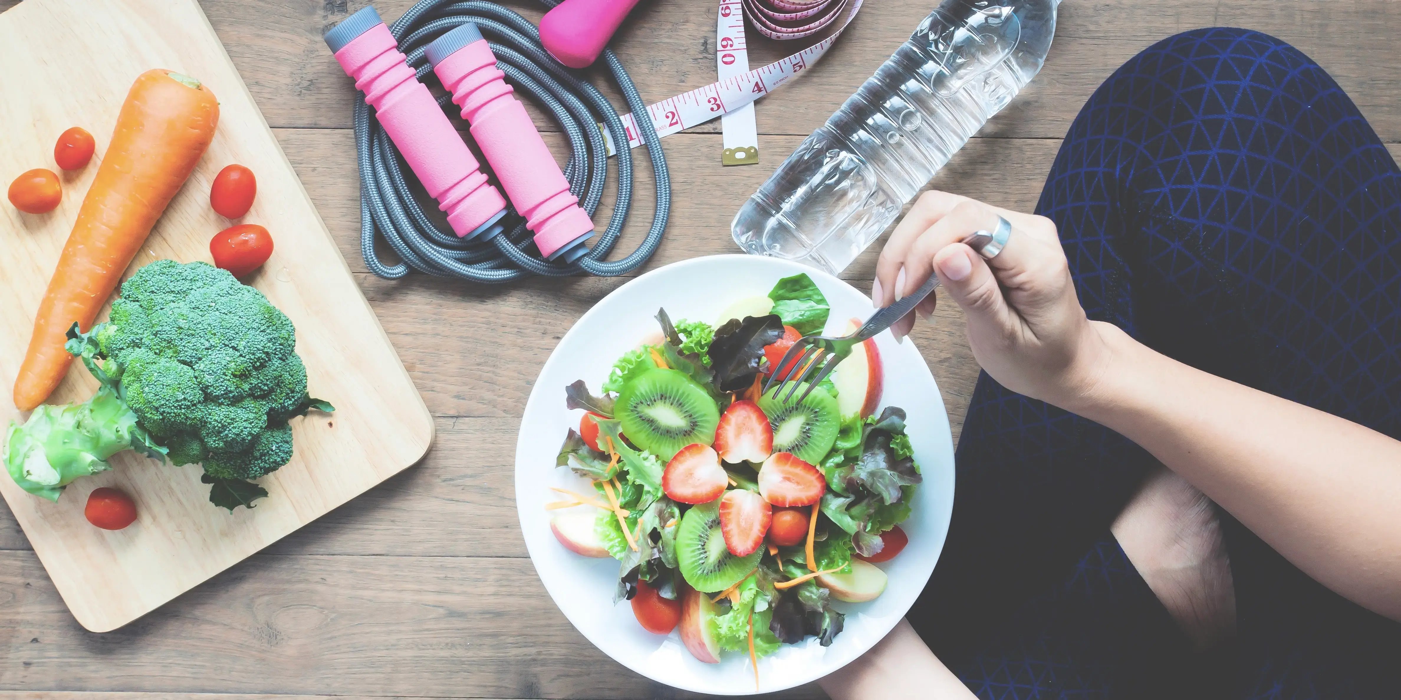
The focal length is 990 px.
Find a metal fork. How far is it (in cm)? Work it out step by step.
Pixel: (839, 347)
Endpoints: (764, 392), (1010, 227)
Span in pixels = sqrt((1010 - 764)^2 + (392 - 227)^2) = 296 px
True span ≈ 14.2 cm
Distance = focal length * true span / span in pixels = 990 * 14.2 / 296 = 47.5 cm
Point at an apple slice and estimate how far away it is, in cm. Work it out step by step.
Pixel: (859, 377)
Endpoints: (856, 412), (861, 322)
Span in pixels = sqrt((861 - 856)^2 + (412 - 322)^2) = 90 px
True span ≈ 4.7 cm
Distance = focal length * true span / span in pixels = 990 * 4.7 / 90 = 51.7 cm
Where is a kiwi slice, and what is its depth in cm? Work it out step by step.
Pixel: (666, 412)
Endpoints: (618, 403), (719, 422)
Span in pixels = sqrt((719 - 618)^2 + (422 - 403)^2) = 103 px
True span ≈ 5.2 cm
Distance = focal length * true span / span in pixels = 990 * 5.2 / 103 = 50.0 cm
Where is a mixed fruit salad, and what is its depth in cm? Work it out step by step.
Pixel: (740, 479)
Endpoints: (729, 311), (757, 672)
Span in pixels = sqrt((757 - 729)^2 + (672 - 311)^2) = 362 px
True span ≈ 18.4 cm
Distance = focal length * true span / span in pixels = 990 * 18.4 / 362 = 50.3 cm
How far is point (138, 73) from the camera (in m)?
0.587
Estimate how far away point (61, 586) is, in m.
0.600
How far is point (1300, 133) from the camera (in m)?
0.508
